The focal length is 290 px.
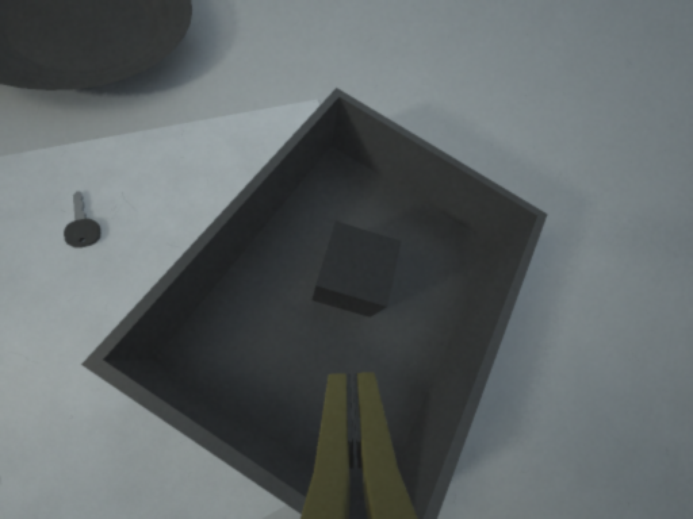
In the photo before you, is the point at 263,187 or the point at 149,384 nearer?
the point at 149,384

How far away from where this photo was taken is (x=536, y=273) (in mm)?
276

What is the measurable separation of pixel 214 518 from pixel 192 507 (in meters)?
0.015

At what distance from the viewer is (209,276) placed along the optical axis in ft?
0.666

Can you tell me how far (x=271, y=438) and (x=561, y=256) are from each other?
30.3 cm

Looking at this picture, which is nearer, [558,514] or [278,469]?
[278,469]

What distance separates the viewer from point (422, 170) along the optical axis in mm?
246

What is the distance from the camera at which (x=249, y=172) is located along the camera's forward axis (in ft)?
0.859

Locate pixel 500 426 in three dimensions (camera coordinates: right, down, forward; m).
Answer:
(0.119, 0.129, 0.225)

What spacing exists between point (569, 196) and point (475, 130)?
0.123 meters

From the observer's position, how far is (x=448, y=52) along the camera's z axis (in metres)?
0.363

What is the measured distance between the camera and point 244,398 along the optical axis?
0.201 meters

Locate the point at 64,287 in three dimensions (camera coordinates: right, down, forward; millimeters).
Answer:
(-201, 20, 208)

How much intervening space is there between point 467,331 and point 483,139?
223mm

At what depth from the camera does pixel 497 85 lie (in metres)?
0.356

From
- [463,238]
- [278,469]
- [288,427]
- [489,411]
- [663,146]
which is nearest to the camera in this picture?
[278,469]

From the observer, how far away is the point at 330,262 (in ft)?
0.628
